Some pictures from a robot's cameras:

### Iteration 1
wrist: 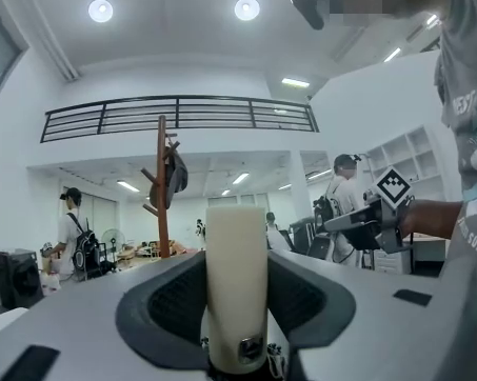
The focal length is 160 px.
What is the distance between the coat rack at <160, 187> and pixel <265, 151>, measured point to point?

~2.53 meters

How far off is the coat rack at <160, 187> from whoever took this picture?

~0.55 meters


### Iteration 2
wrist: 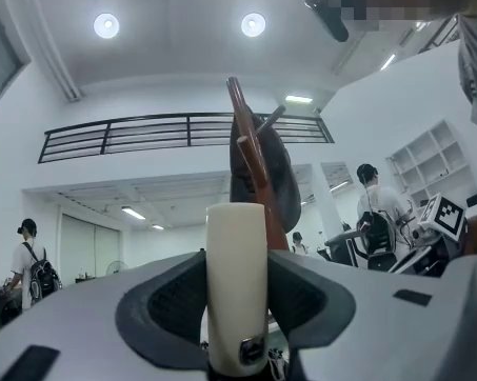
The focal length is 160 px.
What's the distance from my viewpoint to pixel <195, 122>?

~2.66 meters

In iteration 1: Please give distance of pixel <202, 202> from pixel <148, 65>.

~6.07 meters

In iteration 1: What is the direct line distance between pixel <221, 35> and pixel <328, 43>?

~3.39 meters

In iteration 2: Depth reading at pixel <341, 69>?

~4.09 meters

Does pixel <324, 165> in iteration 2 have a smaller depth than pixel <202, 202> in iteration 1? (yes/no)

yes

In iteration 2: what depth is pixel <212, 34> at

~2.62 meters

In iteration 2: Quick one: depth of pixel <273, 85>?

~3.84 meters

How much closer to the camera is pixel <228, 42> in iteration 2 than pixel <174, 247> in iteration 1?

2.23 meters

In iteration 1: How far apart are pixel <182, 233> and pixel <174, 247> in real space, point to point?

~2.23 meters

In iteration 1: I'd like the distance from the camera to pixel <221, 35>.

~2.76 meters

